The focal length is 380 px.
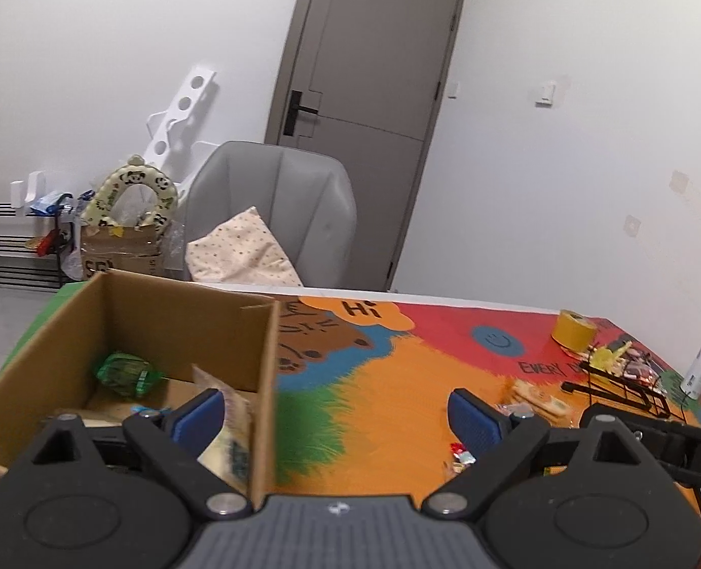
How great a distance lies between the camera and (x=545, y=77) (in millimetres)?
1130

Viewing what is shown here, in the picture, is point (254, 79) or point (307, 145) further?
point (307, 145)

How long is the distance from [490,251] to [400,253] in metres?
0.807

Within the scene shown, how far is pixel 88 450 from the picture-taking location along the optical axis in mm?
65

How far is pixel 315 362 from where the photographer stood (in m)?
0.400

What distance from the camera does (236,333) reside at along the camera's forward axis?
0.295m

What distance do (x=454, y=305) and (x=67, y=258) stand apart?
190.6 cm

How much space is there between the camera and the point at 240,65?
153.6cm

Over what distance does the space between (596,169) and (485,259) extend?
62.2 centimetres

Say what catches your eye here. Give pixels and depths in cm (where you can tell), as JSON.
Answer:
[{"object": "pale packet", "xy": [229, 446], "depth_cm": 21.1}, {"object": "cardboard box", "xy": [259, 396]}, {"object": "green wrapped snack", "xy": [125, 373], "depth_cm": 25.2}]

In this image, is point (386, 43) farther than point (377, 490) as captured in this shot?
Yes

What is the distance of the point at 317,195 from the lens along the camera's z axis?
3.397 feet

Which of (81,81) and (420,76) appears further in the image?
(420,76)

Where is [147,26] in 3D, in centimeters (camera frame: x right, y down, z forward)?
(-94.9, -125.7, 129.9)

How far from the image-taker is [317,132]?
179.0cm

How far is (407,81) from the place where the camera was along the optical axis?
1785 mm

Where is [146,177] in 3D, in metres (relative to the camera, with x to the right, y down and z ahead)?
(-0.810, -0.439, 1.317)

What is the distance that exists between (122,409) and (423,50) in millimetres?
2090
